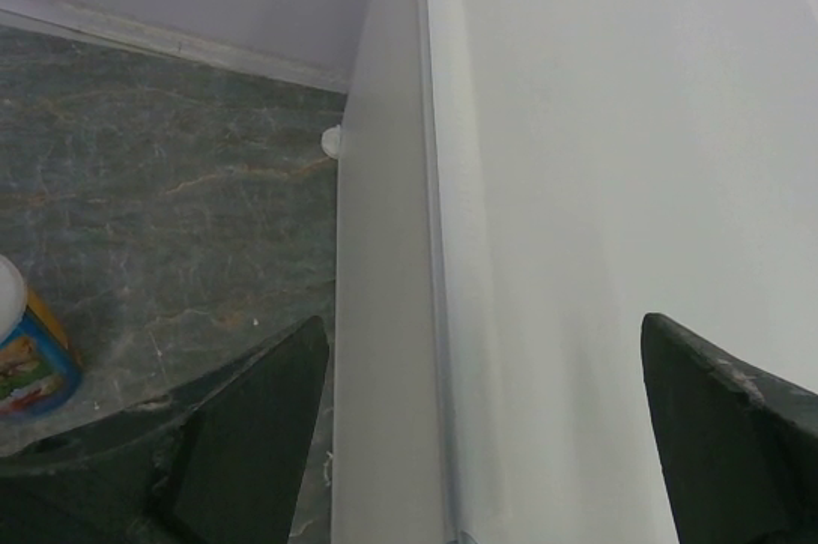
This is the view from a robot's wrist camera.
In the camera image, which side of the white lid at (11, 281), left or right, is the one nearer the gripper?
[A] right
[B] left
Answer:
[A] right
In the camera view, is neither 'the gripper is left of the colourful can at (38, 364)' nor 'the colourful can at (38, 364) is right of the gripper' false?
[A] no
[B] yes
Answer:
[A] no
